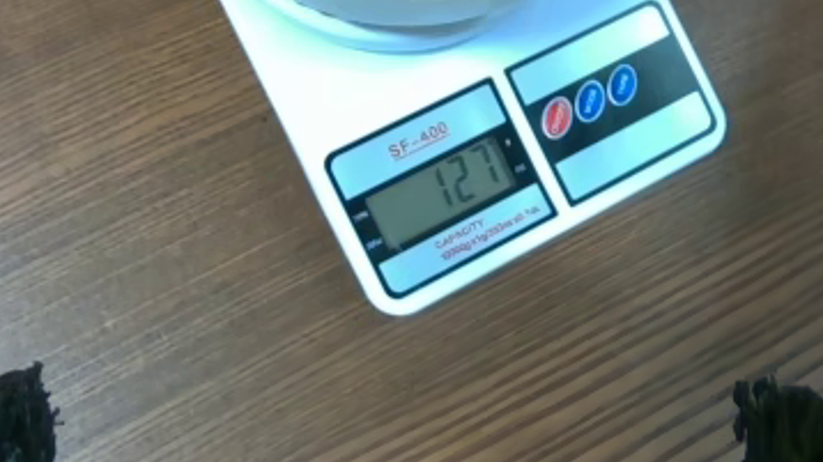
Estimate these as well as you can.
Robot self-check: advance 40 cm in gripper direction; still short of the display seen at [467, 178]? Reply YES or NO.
NO
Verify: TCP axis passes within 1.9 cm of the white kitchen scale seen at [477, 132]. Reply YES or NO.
NO
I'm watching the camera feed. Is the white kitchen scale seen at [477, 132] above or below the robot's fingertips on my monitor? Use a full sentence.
The white kitchen scale seen at [477, 132] appears above the robot's fingertips in the camera image.
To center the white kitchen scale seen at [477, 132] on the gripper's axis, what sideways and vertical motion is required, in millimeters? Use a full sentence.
In the gripper's own frame, pointing the fingers straight at the white kitchen scale seen at [477, 132] calls for a shift of 22 mm right and 39 mm down.
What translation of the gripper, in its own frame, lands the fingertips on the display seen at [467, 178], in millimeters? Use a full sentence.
In the end effector's own frame, reaching the display seen at [467, 178] takes a move of 18 mm right, 53 mm down and 165 mm forward.
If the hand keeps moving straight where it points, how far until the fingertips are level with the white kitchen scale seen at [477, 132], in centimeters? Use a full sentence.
The remaining forward travel before the fingers are even with the white kitchen scale seen at [477, 132] is 17.3 cm.
